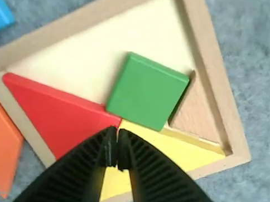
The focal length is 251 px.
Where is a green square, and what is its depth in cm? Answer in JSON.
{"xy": [147, 90], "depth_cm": 13.7}
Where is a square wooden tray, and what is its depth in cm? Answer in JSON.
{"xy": [211, 59], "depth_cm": 13.0}
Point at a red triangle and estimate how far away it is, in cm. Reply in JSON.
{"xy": [63, 114], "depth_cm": 14.2}
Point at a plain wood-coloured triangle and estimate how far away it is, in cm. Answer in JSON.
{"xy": [194, 114], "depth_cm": 14.9}
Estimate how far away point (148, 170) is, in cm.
9.6
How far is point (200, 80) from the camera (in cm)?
14.1
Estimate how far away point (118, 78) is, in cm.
13.4
